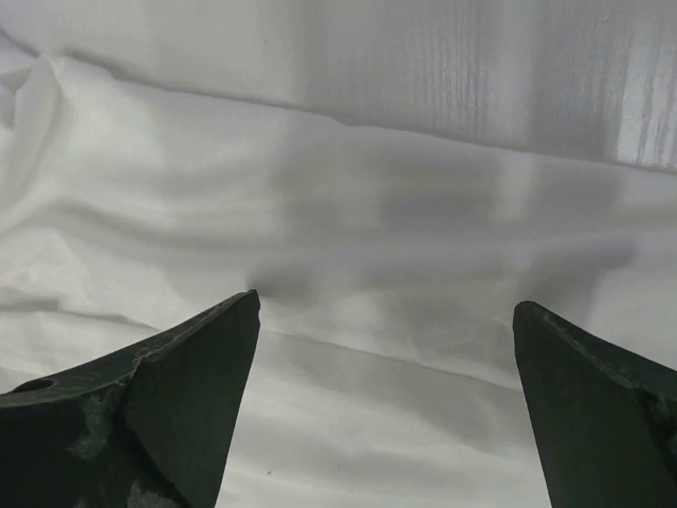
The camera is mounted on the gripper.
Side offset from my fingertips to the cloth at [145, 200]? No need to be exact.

Left 10 centimeters

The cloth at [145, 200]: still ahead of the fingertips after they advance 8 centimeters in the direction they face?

No

